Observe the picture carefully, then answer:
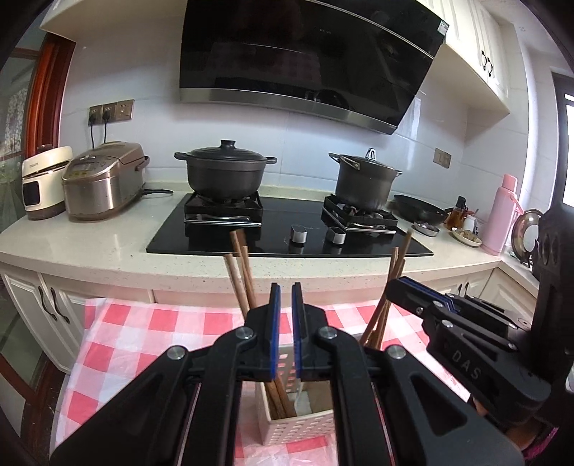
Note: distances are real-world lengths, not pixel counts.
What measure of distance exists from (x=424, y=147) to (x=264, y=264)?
1147mm

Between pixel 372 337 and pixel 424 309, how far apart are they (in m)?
0.130

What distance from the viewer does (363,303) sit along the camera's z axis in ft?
1.661

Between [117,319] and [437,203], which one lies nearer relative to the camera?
[117,319]

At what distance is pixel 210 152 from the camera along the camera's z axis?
0.515 meters

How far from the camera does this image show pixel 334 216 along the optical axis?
736mm

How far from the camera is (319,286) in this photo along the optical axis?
1.432 feet

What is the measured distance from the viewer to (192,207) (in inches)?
21.26

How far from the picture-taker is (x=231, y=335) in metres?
0.077

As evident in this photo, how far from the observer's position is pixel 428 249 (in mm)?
617

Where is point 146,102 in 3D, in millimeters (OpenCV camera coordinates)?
(-581, -554, 657)

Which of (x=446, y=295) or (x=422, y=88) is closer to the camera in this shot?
(x=446, y=295)

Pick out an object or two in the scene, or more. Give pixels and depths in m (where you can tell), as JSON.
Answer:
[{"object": "range hood", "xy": [305, 57], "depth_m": 0.566}, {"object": "pink flask", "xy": [500, 215]}, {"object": "wok", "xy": [420, 210], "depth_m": 0.877}, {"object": "black hob", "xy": [287, 233]}, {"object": "pink checked tablecloth", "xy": [144, 333], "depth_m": 0.321}, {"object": "white perforated utensil holder", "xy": [300, 428]}]

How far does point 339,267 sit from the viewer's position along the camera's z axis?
46.8cm

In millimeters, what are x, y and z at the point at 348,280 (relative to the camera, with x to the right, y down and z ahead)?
(130, 92, 447)

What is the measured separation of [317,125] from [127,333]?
966 mm

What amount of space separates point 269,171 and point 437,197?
1.076 m

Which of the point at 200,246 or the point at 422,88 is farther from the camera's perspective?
the point at 422,88
